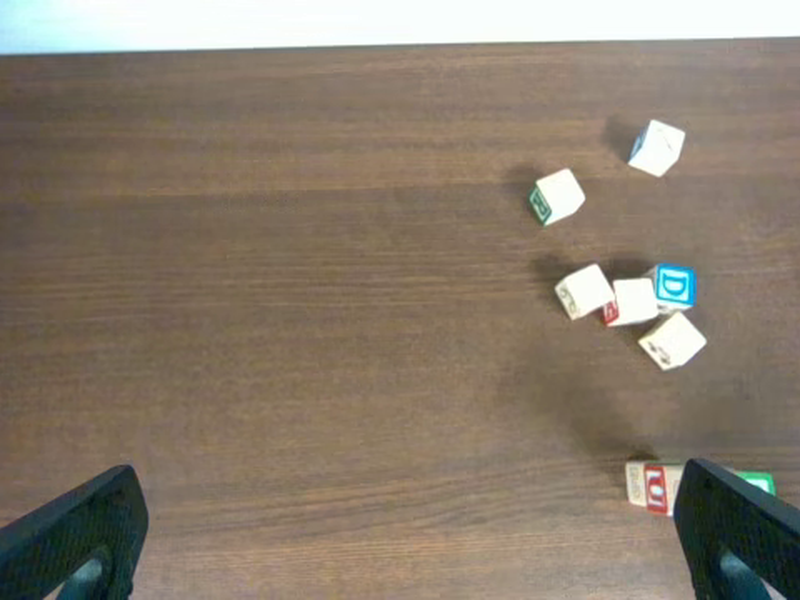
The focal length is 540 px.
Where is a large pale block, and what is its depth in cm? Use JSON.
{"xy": [659, 142], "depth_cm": 45.4}
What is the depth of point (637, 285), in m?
0.419
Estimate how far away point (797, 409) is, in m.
0.430
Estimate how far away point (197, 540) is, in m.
0.384
